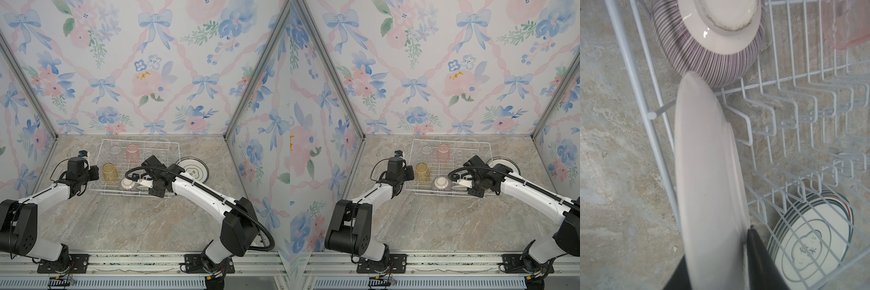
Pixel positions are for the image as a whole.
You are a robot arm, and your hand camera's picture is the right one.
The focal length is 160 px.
Is the bowl seen at (707, 50) positioned to the left or right of the gripper in this frame?
=> Left.
if the hand moves 60 millimetres straight ahead, does it still fall short of the bowl seen at (707, 50)
Answer yes or no.
=> Yes.
in gripper frame, up/down to the bowl seen at (707, 50), in mm?
=> Up by 93 millimetres.
